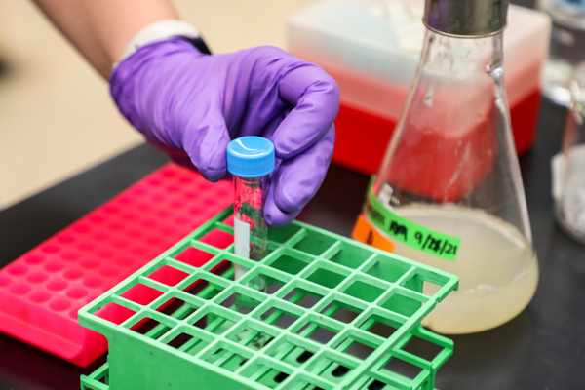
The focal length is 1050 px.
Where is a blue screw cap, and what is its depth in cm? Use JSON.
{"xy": [251, 157], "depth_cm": 51.5}
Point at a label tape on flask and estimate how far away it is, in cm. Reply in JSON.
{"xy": [401, 231], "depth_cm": 60.0}
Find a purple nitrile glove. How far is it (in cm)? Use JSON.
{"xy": [233, 110], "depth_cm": 62.3}
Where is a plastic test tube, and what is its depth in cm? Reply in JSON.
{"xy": [251, 203], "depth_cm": 55.0}
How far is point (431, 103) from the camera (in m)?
0.60
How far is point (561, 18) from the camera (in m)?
0.88
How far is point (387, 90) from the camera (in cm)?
73.0
